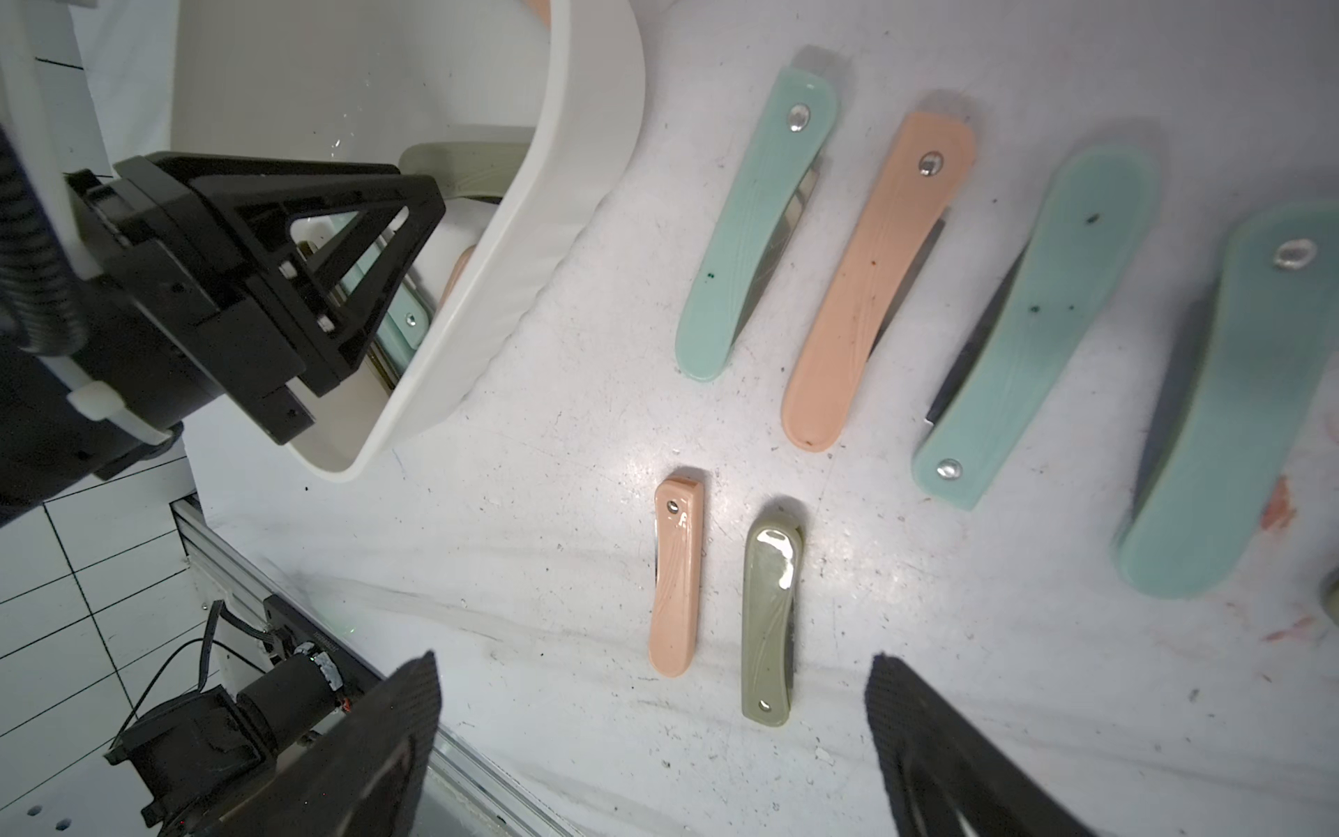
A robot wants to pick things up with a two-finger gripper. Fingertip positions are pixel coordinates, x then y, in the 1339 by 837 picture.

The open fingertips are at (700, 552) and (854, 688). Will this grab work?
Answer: No

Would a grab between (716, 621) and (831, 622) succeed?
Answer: Yes

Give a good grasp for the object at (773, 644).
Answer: [[723, 602], [822, 634]]

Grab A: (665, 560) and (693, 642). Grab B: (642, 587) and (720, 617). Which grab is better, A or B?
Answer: B

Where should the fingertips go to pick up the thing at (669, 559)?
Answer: [[644, 565], [724, 594]]

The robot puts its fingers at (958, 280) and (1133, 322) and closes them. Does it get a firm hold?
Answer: Yes

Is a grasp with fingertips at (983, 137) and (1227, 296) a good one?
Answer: No

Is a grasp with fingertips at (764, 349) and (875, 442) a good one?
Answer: Yes

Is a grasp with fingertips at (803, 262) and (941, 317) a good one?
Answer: Yes

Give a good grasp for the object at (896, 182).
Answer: [[798, 277], [933, 331]]

